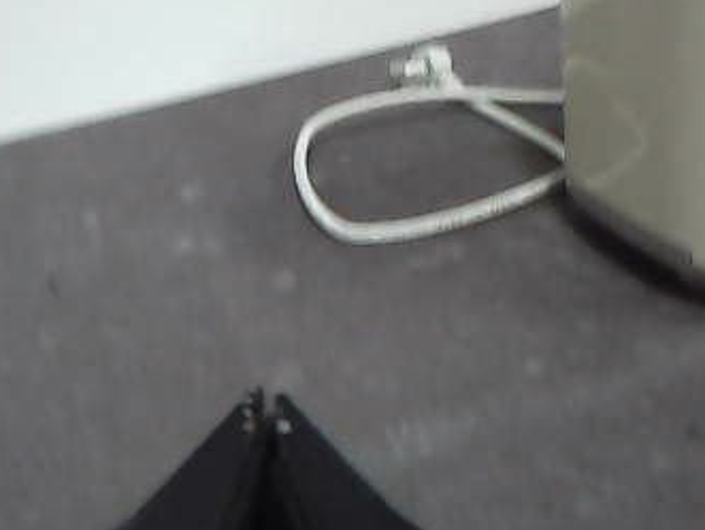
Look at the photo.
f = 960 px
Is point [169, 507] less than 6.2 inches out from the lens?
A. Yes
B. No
A
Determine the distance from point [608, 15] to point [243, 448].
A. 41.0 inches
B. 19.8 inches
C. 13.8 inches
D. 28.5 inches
C
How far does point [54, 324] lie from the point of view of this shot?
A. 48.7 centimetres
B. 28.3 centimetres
A
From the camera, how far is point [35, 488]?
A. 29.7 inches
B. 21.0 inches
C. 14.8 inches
C
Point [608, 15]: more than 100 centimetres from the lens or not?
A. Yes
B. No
B
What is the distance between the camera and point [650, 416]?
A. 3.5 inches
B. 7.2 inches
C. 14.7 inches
C
